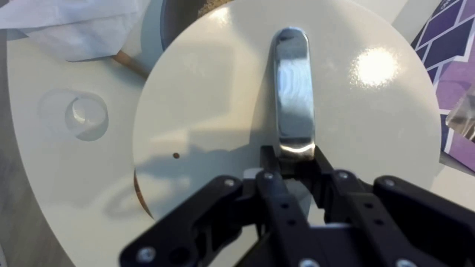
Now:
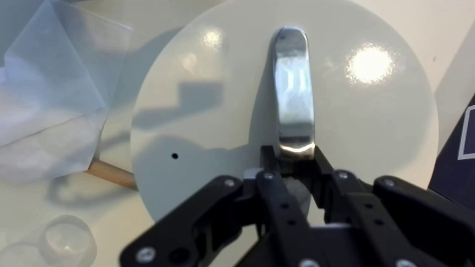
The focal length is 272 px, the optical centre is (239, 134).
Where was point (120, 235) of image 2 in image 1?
[127, 117]
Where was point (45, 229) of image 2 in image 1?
[72, 101]
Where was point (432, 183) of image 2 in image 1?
hidden
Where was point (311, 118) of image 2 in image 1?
moved
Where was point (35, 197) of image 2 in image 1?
[71, 74]
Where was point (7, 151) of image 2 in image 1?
[62, 31]
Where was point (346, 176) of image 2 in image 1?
on the gripper
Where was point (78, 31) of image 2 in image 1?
out of view
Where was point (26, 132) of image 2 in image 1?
[78, 19]
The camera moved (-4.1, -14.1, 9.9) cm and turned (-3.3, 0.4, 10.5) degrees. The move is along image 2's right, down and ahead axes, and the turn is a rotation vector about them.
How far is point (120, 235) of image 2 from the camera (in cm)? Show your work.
Match in image 1: (127, 117)
Lens distortion: small
Corrected for the turn = (127, 117) rotated by (3.3, -0.4, -10.5) degrees = (122, 122)
Disparity in y = 122 - 235 = -113 px
Pixels from centre = 122 - 134 = -12 px
Depth = (focal length * move down - pixels from centre * move ahead) / disparity = (272 * (-14.1) - (-12) * 9.9) / (-113) = (-3835.2 - (-118.8)) / (-113) = -3716.4 / (-113) = 32.9 cm
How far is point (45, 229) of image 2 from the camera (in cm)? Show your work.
Match in image 1: (72, 101)
Lens distortion: small
Corrected for the turn = (72, 101) rotated by (3.3, -0.4, -10.5) degrees = (64, 116)
Disparity in y = 116 - 229 = -113 px
Pixels from centre = 116 - 134 = -18 px
Depth = (focal length * move down - pixels from centre * move ahead) / disparity = (272 * (-14.1) - (-18) * 9.9) / (-113) = (-3835.2 - (-178.2)) / (-113) = -3657 / (-113) = 32.4 cm
